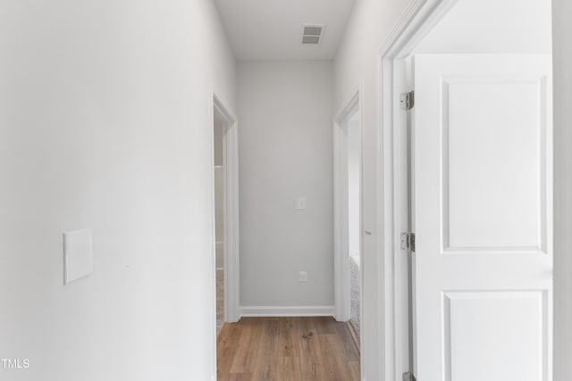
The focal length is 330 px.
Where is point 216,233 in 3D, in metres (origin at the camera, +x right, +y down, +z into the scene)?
(-0.91, 0.56, 4.35)

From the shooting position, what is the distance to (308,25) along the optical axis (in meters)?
2.62

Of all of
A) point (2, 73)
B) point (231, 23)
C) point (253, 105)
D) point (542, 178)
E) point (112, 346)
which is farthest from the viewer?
point (253, 105)

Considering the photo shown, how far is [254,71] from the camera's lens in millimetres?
3340

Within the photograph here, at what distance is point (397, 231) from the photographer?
1592mm

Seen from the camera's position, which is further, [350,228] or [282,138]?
[350,228]

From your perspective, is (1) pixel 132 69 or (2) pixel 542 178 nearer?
(1) pixel 132 69

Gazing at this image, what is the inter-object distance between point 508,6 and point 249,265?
9.27 feet

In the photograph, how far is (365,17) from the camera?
2.03m

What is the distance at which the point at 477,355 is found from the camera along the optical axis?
149 centimetres

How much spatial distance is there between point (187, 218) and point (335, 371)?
158 centimetres

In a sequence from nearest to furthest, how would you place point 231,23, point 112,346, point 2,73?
1. point 2,73
2. point 112,346
3. point 231,23

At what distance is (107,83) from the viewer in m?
0.91

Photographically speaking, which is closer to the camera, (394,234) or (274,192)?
(394,234)

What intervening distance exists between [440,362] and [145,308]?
130cm

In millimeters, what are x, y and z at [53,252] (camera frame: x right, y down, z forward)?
(-488, 131, 696)

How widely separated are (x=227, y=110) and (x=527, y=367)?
2.48m

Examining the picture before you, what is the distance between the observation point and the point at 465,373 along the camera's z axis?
58.8 inches

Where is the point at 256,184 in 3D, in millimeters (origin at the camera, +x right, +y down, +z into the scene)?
(-304, -63, 3371)

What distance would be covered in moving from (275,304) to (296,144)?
1645 mm

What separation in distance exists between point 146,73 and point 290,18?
1.70 m

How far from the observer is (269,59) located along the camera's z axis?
3297 mm

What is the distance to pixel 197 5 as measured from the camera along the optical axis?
1845 mm
